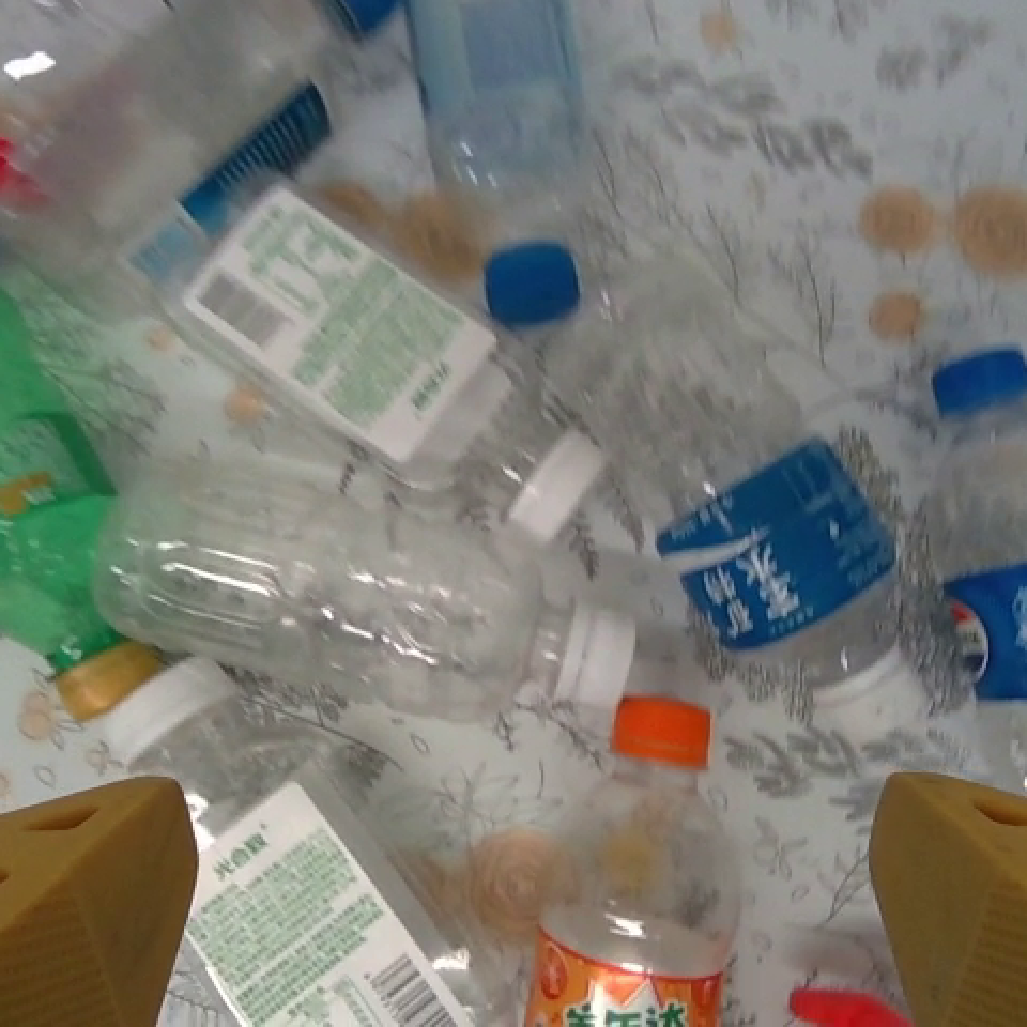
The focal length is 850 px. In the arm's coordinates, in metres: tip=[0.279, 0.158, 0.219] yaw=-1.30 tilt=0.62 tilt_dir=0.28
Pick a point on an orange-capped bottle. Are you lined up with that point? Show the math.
Orange-capped bottle: at (638, 899)
Spot straight below the gripper: (537, 703)
Offset right in the picture ≈ 0.030 m
Offset up in the picture ≈ -0.056 m
Picture right, in the arm's axes = (cos(yaw), sin(yaw)) = (cos(-1.30), sin(-1.30)) = (0.267, -0.964)
Picture up, in the arm's axes = (-sin(yaw), cos(yaw)) = (0.964, 0.267)
Move = offset right * picture right + offset up * picture up = 0.030 * (0.267, -0.964) + (-0.056) * (0.964, 0.267) = (-0.046, -0.044) m
Goal = tip + move = (0.279, 0.158) + (-0.046, -0.044) = (0.233, 0.114) m
Distance to move = sqrt((-0.046)^2 + (-0.044)^2) = 0.064 m
Lined up (within 0.02 m)? 0.064 >= 0.02, so no
